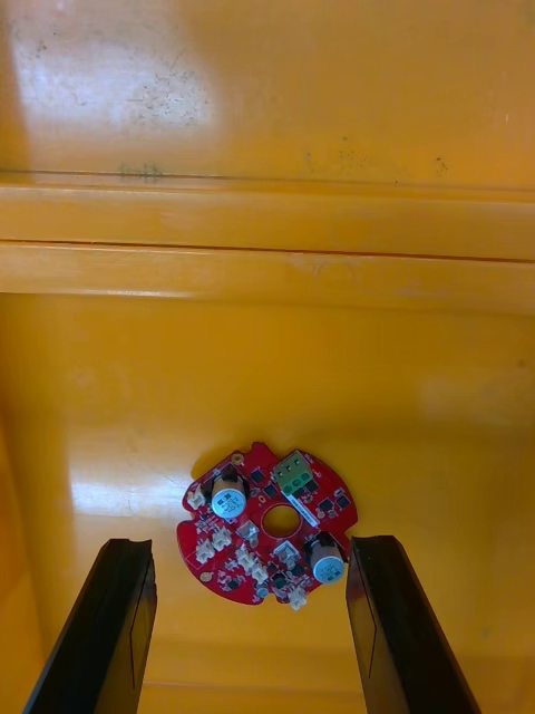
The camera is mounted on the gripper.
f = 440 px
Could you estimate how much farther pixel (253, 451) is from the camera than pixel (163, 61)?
around 4.9 centimetres
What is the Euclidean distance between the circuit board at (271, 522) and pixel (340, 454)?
around 5.1 centimetres
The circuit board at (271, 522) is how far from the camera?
around 22.6 centimetres
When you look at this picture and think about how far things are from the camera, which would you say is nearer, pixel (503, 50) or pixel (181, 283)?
pixel (181, 283)
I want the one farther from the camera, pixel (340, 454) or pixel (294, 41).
pixel (340, 454)
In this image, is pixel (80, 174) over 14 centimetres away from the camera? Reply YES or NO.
YES
